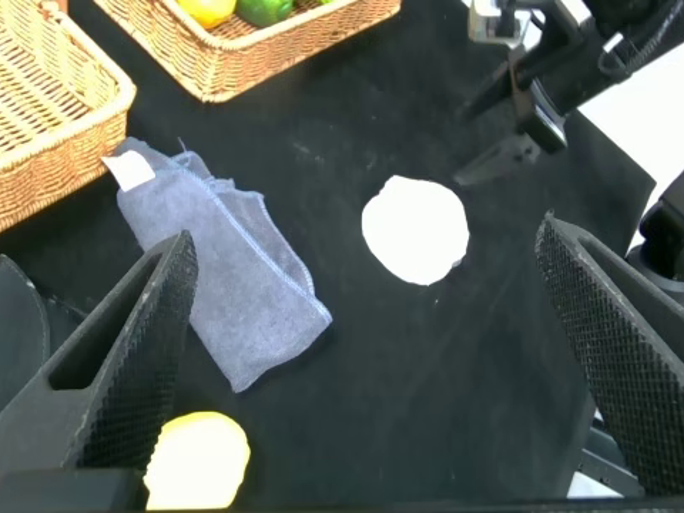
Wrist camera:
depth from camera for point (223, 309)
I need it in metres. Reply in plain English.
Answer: Point (223, 309) is at a depth of 0.322 m.
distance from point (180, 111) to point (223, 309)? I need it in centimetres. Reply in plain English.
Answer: A straight line from point (180, 111) to point (223, 309) would be 20.5 cm long.
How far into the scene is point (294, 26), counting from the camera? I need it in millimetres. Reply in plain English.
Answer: Point (294, 26) has a depth from the camera of 446 mm.
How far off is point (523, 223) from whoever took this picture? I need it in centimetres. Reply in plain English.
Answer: From where the picture was taken, point (523, 223) is about 54.8 cm away.
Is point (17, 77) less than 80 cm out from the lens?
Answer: yes
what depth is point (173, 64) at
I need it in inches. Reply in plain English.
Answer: The camera is separated from point (173, 64) by 16.7 in.
